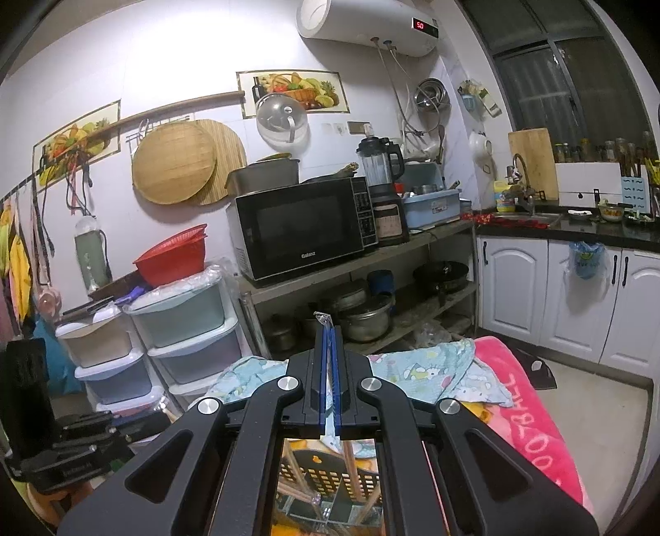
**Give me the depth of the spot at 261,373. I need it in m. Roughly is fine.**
Maybe 0.59 m.

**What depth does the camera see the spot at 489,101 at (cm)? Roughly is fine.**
I'd say 121 cm.

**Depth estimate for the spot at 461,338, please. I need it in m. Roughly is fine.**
It's about 1.18 m away.

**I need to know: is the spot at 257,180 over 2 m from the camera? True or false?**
false

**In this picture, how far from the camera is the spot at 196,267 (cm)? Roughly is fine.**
Somewhere near 74 cm.

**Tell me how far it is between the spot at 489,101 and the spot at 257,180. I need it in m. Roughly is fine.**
My estimate is 1.71 m.

